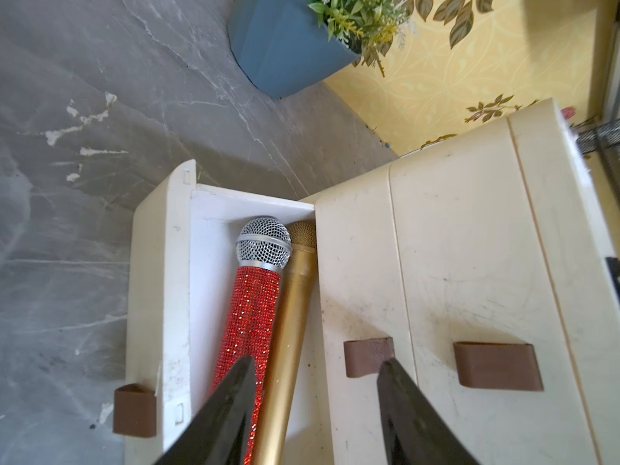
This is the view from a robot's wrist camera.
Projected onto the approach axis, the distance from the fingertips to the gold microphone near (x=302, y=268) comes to 147 mm.
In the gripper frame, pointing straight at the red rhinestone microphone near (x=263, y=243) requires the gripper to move down.
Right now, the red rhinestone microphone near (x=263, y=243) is 142 mm from the gripper tips.
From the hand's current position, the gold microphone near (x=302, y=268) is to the left.
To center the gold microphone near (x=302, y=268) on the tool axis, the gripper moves 11 mm left and 62 mm down.
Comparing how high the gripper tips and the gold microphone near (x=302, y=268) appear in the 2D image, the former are lower.
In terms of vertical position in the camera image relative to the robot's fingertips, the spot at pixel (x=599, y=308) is further up.
